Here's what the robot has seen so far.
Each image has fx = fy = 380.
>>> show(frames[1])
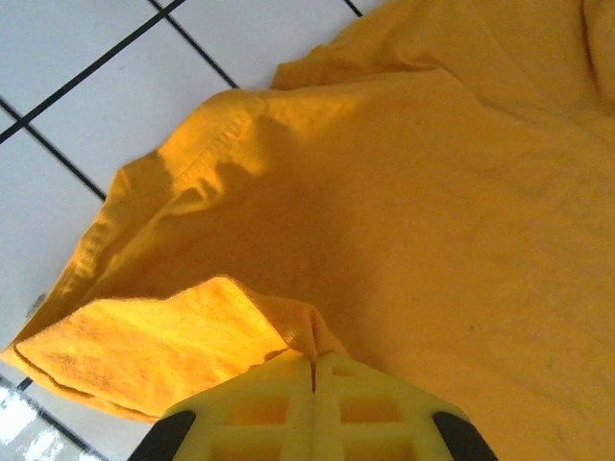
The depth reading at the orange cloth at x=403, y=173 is 9.9 inches.
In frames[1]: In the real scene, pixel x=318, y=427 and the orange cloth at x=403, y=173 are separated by 8.4 inches, point to point.
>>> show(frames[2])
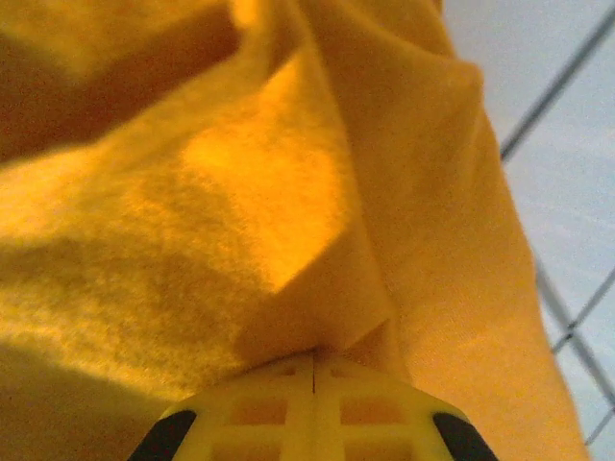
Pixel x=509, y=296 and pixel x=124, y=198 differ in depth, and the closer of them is pixel x=124, y=198.
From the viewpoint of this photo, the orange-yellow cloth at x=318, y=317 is 3.6 inches away.
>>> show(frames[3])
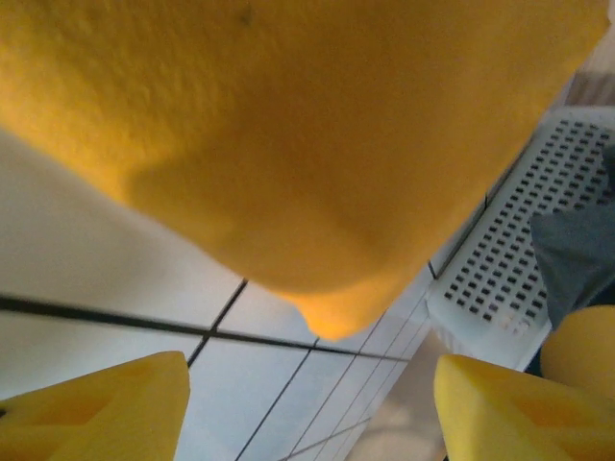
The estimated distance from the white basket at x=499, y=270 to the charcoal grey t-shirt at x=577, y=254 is 2.9 inches.
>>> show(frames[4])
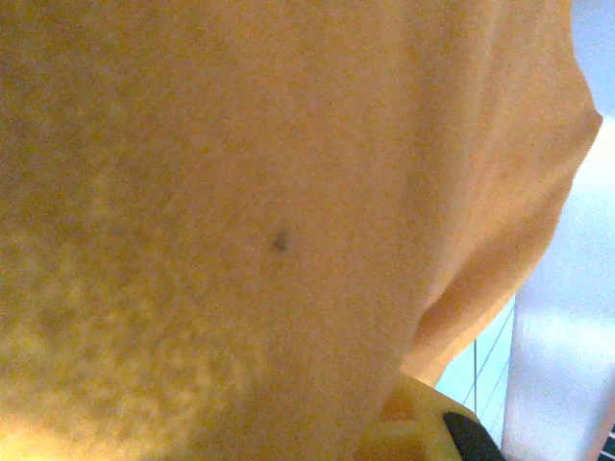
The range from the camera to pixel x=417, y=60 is 3.5 inches.
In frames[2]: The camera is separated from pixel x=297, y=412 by 2.6 inches.
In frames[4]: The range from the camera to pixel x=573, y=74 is 6.3 inches.
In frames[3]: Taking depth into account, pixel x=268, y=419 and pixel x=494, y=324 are 8.9 inches apart.
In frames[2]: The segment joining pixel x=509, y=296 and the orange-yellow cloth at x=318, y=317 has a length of 2.8 inches.
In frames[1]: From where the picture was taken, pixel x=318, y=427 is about 2.4 inches away.
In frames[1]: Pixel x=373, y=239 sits 9.5 inches from the camera.
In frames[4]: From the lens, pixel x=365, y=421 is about 2.6 inches away.
